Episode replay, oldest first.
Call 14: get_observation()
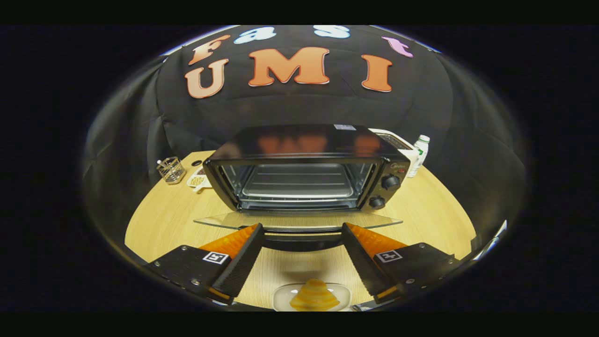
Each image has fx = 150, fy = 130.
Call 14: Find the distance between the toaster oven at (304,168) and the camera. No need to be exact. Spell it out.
forty-three centimetres

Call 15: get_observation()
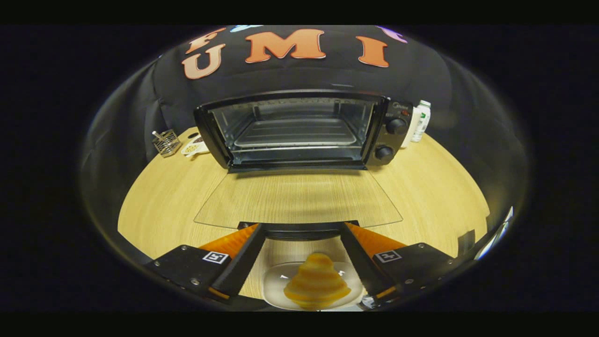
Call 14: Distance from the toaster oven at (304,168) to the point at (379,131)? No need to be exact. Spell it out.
thirty-six centimetres

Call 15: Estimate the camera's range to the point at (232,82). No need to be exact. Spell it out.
sixty-three centimetres

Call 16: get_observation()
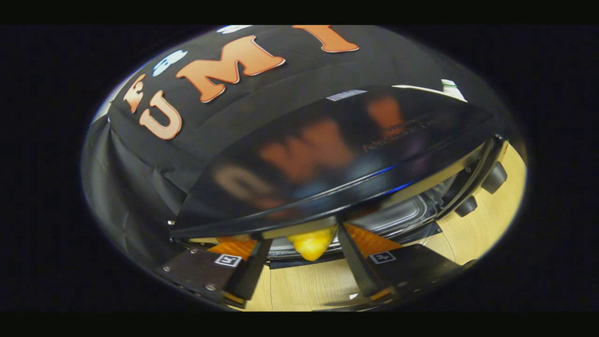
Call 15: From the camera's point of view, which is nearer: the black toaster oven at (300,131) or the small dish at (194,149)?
the black toaster oven

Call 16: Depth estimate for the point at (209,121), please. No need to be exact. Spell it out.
fifty-seven centimetres

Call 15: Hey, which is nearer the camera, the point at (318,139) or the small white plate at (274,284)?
the small white plate at (274,284)

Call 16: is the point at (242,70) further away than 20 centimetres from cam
yes

